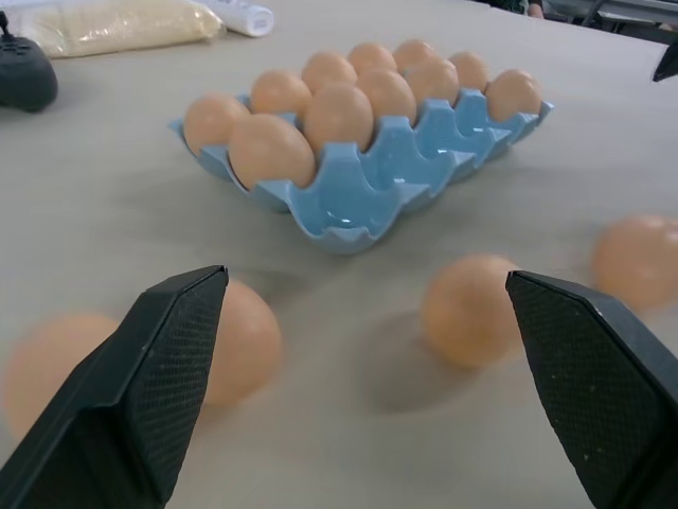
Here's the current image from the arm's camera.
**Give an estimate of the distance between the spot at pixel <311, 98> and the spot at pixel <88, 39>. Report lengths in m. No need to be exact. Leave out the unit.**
0.30

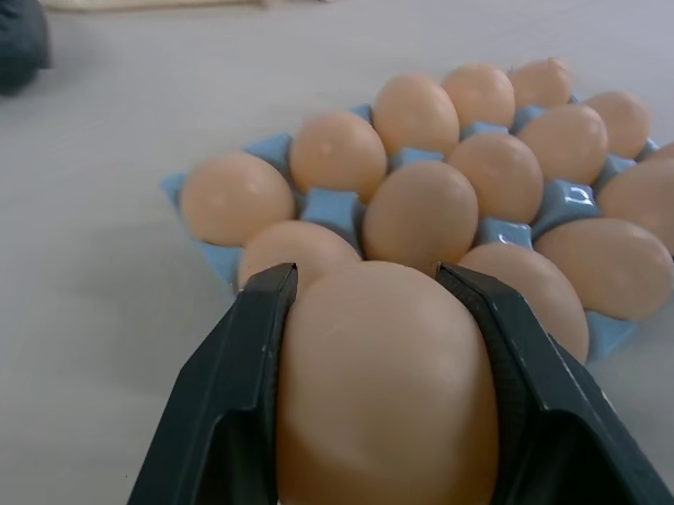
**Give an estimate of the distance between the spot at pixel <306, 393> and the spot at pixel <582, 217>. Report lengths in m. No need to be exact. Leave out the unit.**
0.15

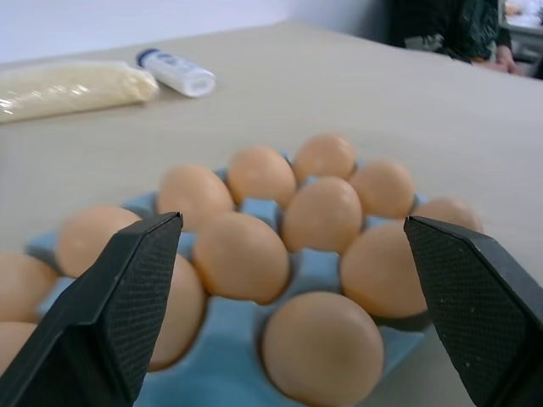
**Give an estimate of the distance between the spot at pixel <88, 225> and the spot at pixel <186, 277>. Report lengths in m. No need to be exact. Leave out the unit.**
0.05

